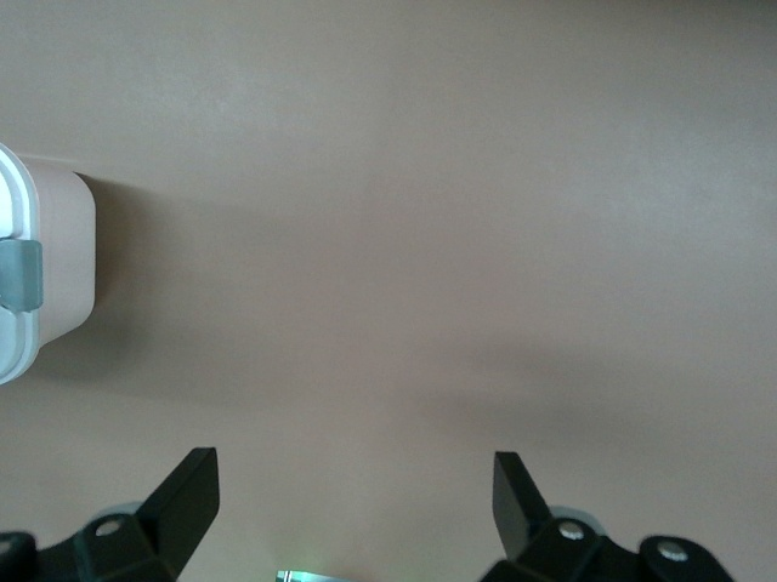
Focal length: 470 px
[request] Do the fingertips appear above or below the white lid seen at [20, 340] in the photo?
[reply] Below.
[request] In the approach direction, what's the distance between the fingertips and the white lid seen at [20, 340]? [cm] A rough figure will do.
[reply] ~27 cm.
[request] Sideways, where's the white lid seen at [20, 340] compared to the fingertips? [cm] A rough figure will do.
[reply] 33 cm to the left.
